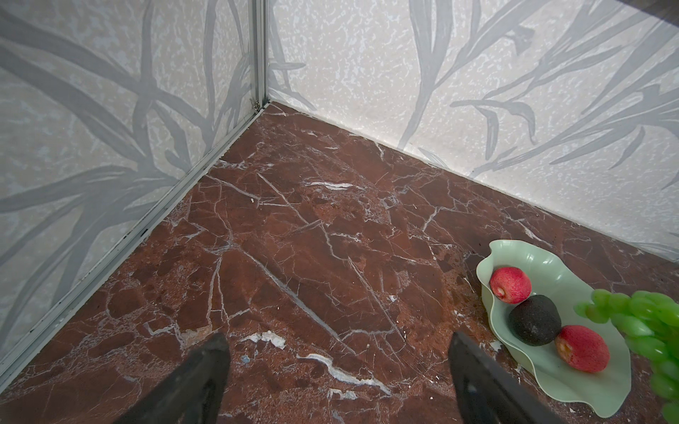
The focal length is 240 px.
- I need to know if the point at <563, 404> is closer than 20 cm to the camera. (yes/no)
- no
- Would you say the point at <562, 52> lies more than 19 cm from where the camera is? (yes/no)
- yes
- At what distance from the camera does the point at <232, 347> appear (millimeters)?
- 291 mm
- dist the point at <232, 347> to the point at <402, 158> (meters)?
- 0.500 m
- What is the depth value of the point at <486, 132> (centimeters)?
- 55.8 cm
